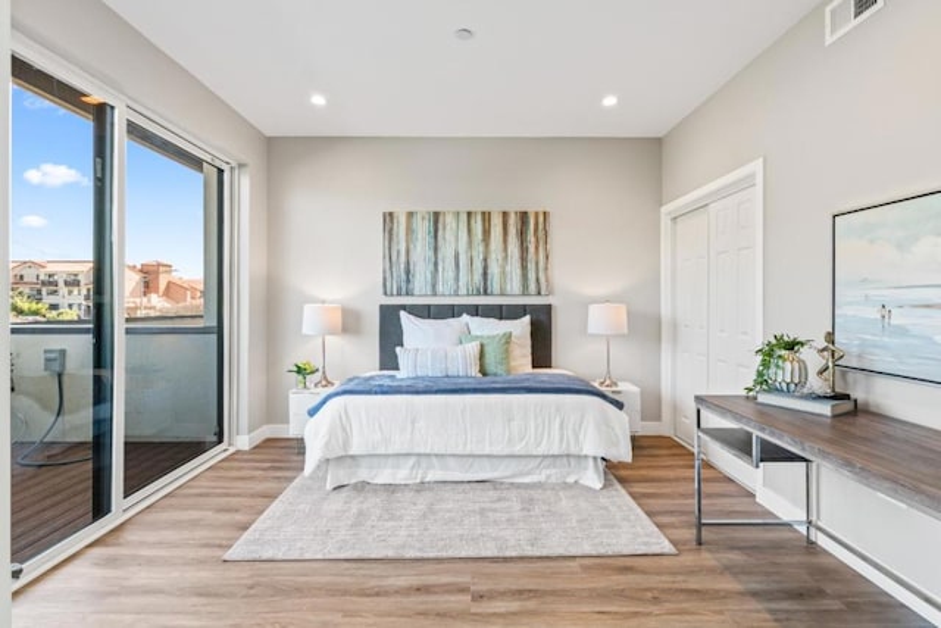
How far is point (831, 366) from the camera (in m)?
2.40
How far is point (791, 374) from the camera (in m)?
2.50
